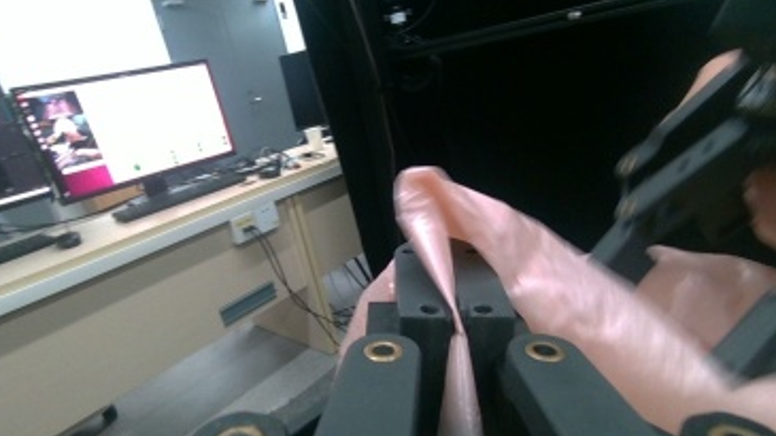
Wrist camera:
Prompt: To centre the monitor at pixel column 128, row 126 in a zoomed-in view, which direction should the image itself be dragged, right or left?
Response: Right.

Prompt: Seen from in front of a backlit sign showing this photo, does the monitor appear to the right or left of the wall socket?
Response: Left.

Prompt: If you cropped rows off the bottom of the photo one at a time, which of the monitor or the wall socket would disappear first?
Response: The wall socket.

Prompt: Cutting the print down the middle and keeping only the left piece, would you still have most of the wall socket?
Response: Yes.

